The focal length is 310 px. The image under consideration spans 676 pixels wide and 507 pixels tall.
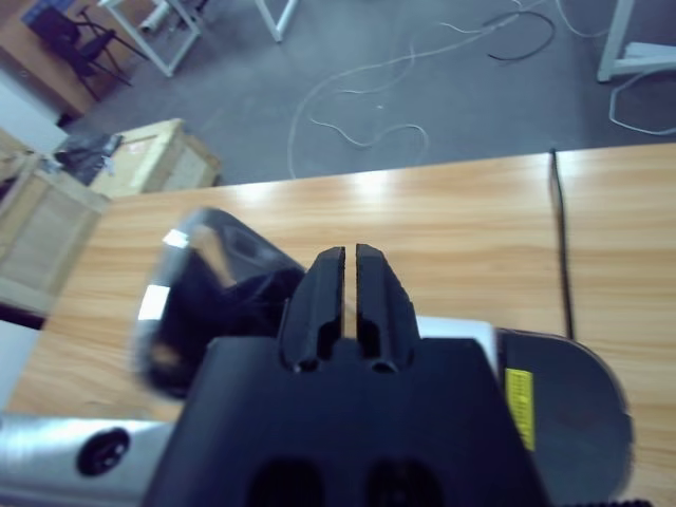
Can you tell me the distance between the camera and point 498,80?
155.0 centimetres

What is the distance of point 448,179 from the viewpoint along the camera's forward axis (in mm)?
490

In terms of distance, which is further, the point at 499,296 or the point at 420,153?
the point at 420,153

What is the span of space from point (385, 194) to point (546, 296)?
276 millimetres

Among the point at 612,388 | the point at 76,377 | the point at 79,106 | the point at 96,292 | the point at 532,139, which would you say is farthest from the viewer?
the point at 79,106

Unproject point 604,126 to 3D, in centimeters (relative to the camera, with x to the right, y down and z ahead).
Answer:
(104.6, -57.4, 124.7)

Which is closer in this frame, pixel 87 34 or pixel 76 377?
pixel 76 377

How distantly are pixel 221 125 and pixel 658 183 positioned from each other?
8.211 feet

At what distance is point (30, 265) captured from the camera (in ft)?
3.29

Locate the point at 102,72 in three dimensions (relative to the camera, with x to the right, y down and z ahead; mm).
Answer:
(-2594, -2085, 3264)

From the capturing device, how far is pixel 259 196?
0.63m

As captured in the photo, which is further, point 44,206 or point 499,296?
point 44,206

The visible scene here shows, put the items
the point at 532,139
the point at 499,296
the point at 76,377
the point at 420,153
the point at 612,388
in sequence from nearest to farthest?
the point at 612,388
the point at 499,296
the point at 76,377
the point at 532,139
the point at 420,153

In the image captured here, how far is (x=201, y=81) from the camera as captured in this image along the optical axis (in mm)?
2735

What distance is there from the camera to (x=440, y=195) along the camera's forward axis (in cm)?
48.1

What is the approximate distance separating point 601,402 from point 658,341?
0.707ft

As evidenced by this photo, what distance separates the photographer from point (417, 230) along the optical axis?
18.47 inches

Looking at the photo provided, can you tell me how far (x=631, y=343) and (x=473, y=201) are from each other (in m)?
0.25

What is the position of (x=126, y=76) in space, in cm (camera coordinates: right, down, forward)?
(-250.0, -217.4, 350.3)

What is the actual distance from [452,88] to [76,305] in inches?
71.37

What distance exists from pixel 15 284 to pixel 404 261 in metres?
1.26

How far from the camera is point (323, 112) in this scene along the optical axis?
6.327 ft

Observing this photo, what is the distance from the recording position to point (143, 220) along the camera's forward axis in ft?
2.42
